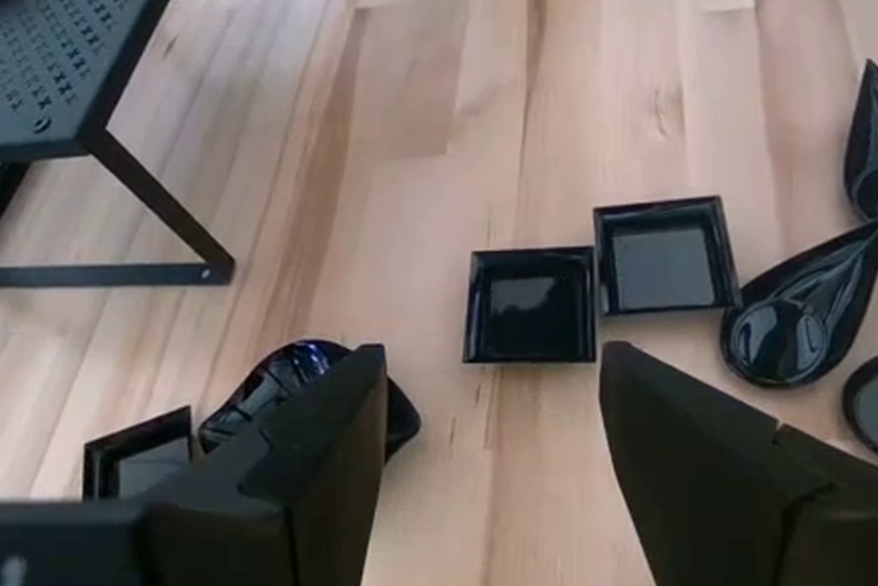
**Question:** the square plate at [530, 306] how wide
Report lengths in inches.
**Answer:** The true width of the square plate at [530, 306] is 2.4 inches.

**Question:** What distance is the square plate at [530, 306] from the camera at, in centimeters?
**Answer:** From where the picture was taken, the square plate at [530, 306] is about 32.6 centimeters away.

